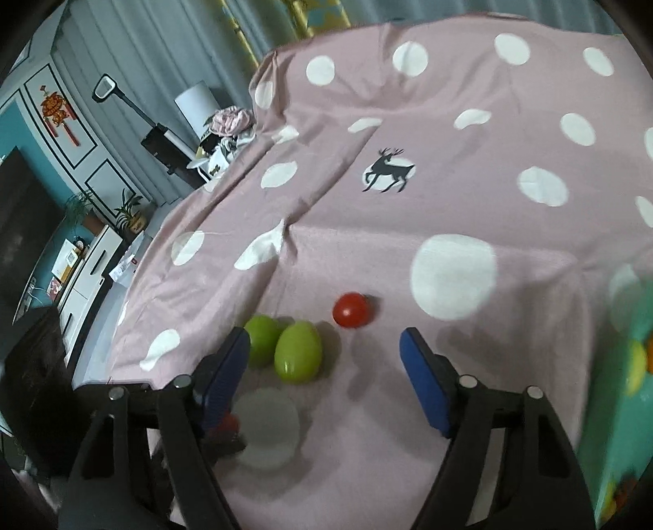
Suppose the lens faces north horizontally: is the white cylinder at pixel column 196, row 102 more to the west or east of the image centre?
west

Which way, rightward or leftward in the camera's view, must the brighter red tomato at pixel column 352, row 310 be slid to knock into the white cylinder at pixel column 196, row 102?
leftward

If the true camera distance of the white cylinder at pixel column 196, row 102 were mistakenly recorded as the distance of the brighter red tomato at pixel column 352, row 310, would the recorded value for the brighter red tomato at pixel column 352, row 310 be too high or too low?
too high

In a depth image where larger numbers mean farther from the camera, which would have the larger value, the white cylinder at pixel column 196, row 102 or the green fruit at pixel column 298, row 356?
the white cylinder

